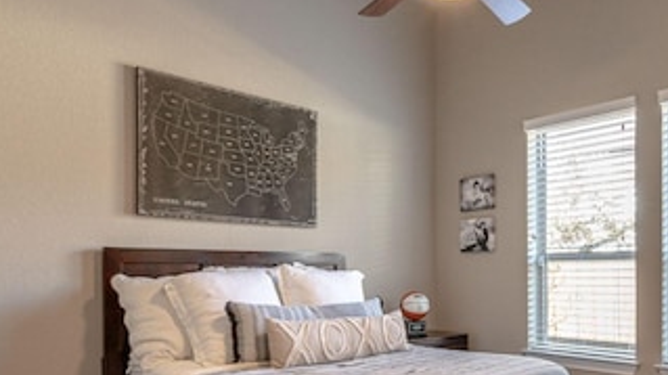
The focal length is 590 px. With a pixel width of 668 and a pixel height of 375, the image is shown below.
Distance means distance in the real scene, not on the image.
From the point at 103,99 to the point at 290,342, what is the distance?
1621 millimetres

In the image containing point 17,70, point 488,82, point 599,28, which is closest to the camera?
point 17,70

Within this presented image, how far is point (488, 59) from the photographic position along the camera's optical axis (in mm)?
4331

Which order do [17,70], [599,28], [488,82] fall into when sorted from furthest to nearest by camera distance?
[488,82] → [599,28] → [17,70]

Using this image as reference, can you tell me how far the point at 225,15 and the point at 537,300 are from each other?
8.78ft

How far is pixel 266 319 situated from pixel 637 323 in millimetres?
2176

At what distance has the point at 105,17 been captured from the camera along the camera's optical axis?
332cm

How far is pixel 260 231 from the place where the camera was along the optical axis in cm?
372

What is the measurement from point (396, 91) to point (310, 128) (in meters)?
0.90

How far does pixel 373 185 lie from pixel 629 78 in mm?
1839

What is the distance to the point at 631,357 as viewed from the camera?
3.26 m

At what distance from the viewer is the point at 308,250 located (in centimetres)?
390

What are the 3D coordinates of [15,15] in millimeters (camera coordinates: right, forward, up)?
(-1413, 3066, 756)

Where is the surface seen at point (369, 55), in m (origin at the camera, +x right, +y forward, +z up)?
(0.29, 4.38, 0.93)

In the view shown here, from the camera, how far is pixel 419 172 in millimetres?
4581

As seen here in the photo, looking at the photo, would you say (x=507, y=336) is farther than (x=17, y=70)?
Yes

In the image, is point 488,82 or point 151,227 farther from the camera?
point 488,82

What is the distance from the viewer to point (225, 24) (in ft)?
12.2

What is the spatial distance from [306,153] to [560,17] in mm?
1886

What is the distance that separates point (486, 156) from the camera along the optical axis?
426 cm

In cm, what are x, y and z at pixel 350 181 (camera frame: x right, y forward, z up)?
(14, 418, 3)

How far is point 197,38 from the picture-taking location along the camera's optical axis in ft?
11.8

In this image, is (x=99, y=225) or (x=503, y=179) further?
(x=503, y=179)
